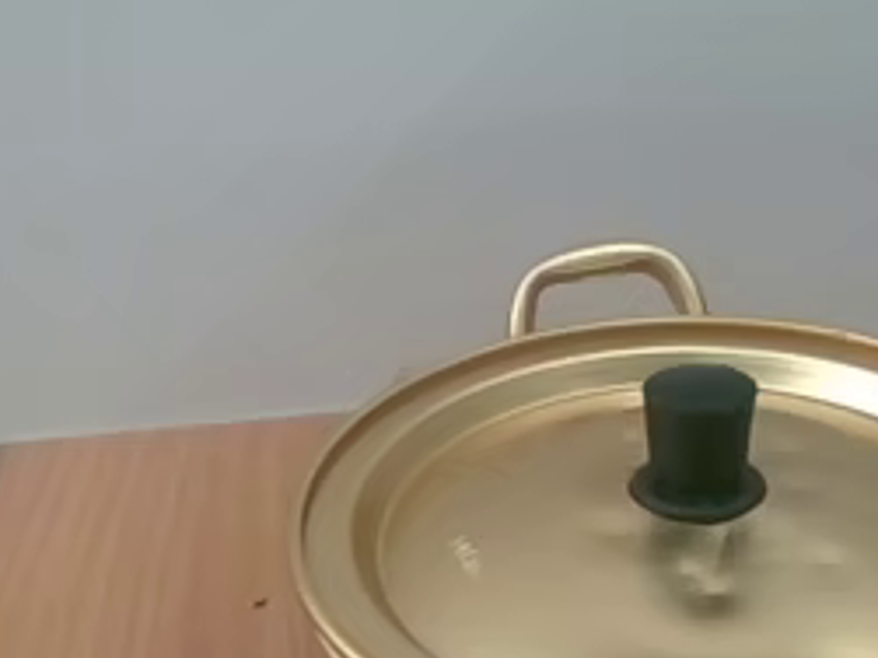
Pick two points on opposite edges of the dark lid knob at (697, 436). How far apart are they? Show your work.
Actual size: about 3.1 cm
Opposite edges: (697, 365), (697, 523)
Size in the image = 523 - 365 = 158 px
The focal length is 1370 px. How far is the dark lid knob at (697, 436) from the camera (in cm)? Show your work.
Distance from the camera = focal length * actual size / size in the image = 1370 * 3.1 / 158 = 26.9 cm
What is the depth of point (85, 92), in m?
0.429
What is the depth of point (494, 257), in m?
0.466
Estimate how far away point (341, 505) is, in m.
0.293
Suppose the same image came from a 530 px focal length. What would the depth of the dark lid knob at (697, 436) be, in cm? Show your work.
Distance from the camera = focal length * actual size / size in the image = 530 * 3.1 / 158 = 10.4 cm
